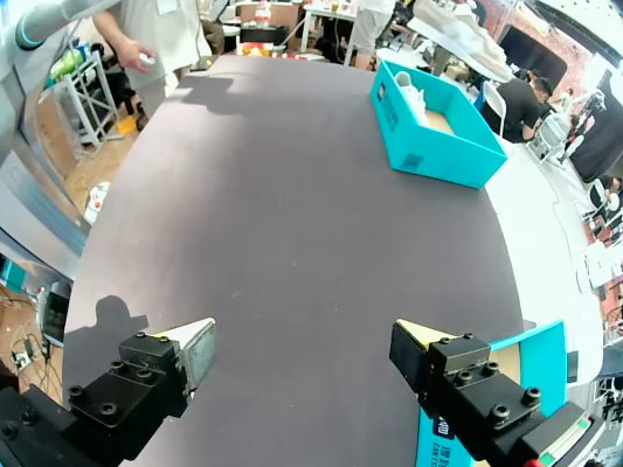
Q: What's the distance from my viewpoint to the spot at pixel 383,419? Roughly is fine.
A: 292 millimeters
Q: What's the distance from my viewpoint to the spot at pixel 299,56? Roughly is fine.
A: 1709 millimeters
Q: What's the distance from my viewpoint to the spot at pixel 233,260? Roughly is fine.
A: 384 millimeters
